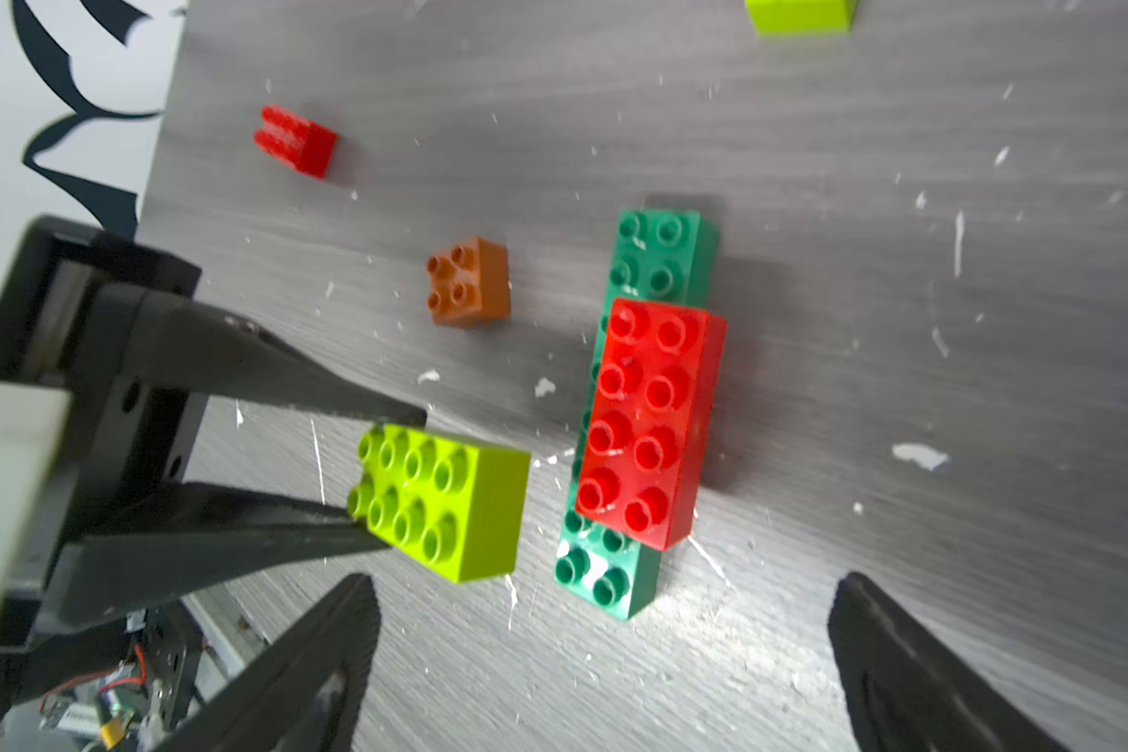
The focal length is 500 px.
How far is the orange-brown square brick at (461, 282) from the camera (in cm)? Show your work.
True size ≈ 3.7 cm
Opposite edges: (430, 284), (509, 281)
Size in pixels = √((509 - 430)² + (284 - 281)²) = 79 px
Distance from the camera = focal length · true size / size in pixels = 500 · 3.7 / 79 = 23.4 cm
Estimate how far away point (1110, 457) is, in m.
0.12
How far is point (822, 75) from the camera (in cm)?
16.7
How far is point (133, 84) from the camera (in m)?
0.58
